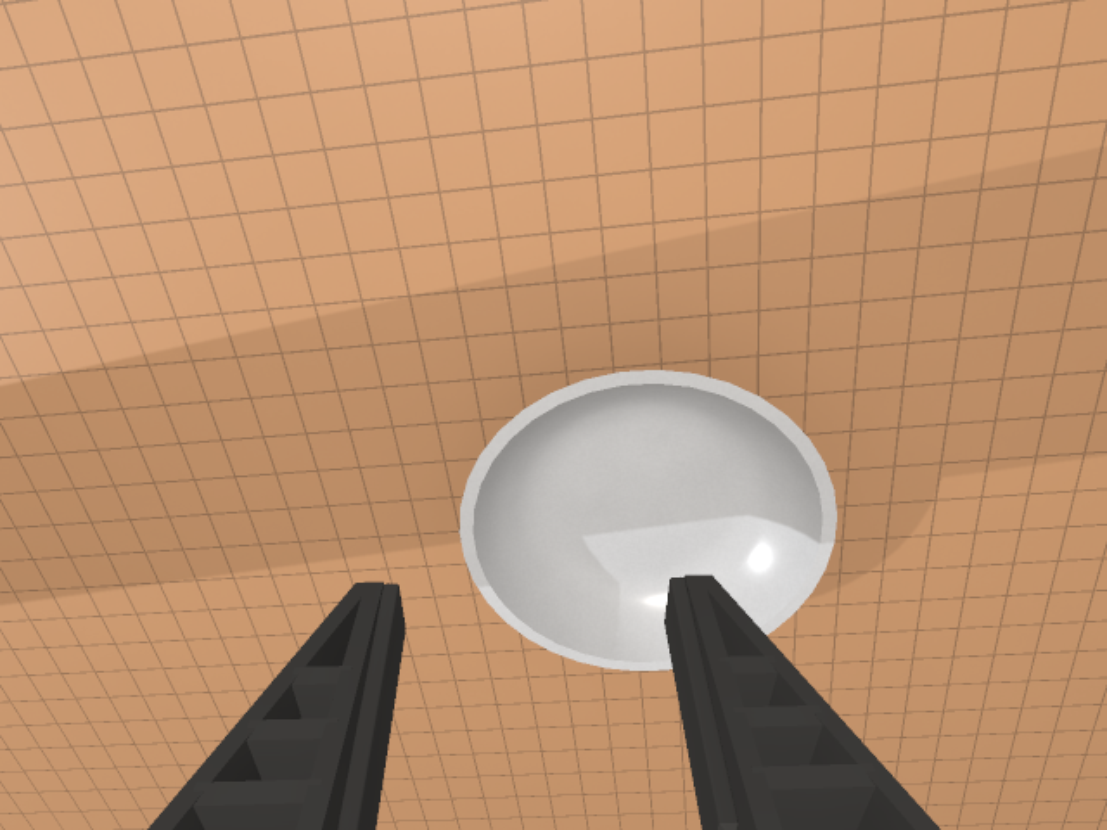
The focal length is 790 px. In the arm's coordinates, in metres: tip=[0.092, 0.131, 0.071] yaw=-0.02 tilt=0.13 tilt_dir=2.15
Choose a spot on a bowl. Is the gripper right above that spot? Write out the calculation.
Bowl: pixel (644, 512)
Spot straight below the gripper: (559, 336)
Error right in the picture ≈ 0.020 m
Error up in the picture ≈ -0.043 m
Picture right, in the arm's axes = (cos(yaw), sin(yaw)) = (cos(-0.02), sin(-0.02)) = (1.000, -0.020)
Picture up, in the arm's axes = (-sin(yaw), cos(yaw)) = (0.020, 1.000)
Move = error right × picture right + error up × picture up = 0.020 × (1.000, -0.020) + (-0.043) × (0.020, 1.000) = (0.019, -0.043) m
New position = tip + move = (0.092, 0.131) + (0.019, -0.043) = (0.111, 0.088) m
Length of the move = √(0.019² + (-0.043)²) = 0.047 m
Lined up (within 0.02 m)? 0.047 ≥ 0.02, so no
